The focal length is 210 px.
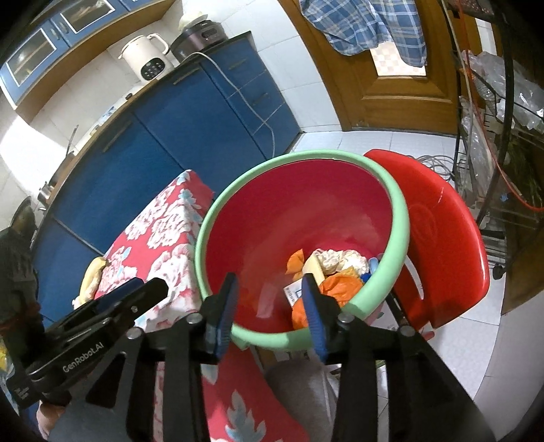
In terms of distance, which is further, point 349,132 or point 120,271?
point 349,132

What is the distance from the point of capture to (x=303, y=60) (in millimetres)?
833

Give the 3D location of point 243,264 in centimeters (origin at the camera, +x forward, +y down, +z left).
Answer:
(32.6, 6.2, 4.3)

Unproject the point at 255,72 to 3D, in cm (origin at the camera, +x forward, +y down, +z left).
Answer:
(92.0, -83.2, 8.0)

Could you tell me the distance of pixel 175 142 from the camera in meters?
0.725

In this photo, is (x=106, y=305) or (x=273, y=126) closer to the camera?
(x=106, y=305)

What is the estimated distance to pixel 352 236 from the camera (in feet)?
1.170

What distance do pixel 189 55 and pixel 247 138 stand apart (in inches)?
21.07

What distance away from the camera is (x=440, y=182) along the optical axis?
18.8 centimetres

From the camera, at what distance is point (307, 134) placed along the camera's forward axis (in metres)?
1.288

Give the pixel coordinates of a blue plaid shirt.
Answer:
(367,23)

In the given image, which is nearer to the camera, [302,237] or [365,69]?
[302,237]

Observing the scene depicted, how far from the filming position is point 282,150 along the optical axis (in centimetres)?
120.0

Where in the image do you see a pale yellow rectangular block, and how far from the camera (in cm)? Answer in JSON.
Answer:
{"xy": [313, 267], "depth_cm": 37.5}

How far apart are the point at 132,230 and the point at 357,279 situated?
477 mm

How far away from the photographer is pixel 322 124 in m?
1.179

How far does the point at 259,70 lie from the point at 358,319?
1.250 meters

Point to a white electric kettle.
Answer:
(146,57)

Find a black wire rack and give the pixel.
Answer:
(492, 136)

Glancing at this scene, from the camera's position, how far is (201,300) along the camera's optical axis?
20.6cm

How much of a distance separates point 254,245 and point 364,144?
3.140 ft
